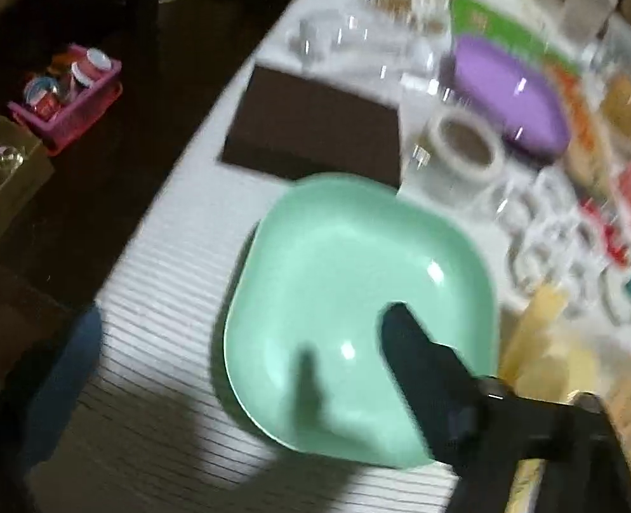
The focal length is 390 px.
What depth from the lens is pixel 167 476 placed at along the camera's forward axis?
13.8 cm

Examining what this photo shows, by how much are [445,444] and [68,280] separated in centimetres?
58.4

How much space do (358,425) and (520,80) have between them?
1.130 feet

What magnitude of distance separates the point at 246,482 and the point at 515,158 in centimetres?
28.6

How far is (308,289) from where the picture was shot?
0.185 metres

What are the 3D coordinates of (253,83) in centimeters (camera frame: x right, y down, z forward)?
(-3.3, -9.8, 20.6)

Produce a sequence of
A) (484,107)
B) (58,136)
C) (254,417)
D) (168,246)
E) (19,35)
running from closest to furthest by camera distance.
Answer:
(254,417) → (168,246) → (484,107) → (19,35) → (58,136)

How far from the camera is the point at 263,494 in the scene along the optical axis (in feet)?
0.478

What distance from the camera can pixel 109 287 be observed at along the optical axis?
0.165 meters

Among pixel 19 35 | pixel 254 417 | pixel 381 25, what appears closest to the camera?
pixel 254 417

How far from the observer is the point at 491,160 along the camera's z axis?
0.767 feet

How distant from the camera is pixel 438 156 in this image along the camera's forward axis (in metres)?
0.224

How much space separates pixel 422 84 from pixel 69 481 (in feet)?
1.106

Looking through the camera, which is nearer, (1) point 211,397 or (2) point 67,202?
(1) point 211,397

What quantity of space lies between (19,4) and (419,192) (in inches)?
24.16

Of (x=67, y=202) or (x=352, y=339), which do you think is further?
(x=67, y=202)

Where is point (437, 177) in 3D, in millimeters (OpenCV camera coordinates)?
(77, -46, 231)

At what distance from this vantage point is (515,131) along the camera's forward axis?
268 mm

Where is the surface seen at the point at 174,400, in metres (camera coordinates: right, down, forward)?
(-0.057, 0.063, 0.152)

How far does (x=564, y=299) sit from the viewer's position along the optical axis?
0.196 meters

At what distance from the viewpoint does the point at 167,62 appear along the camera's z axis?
761 mm

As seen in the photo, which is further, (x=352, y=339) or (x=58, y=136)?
(x=58, y=136)

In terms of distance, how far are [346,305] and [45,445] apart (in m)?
0.146
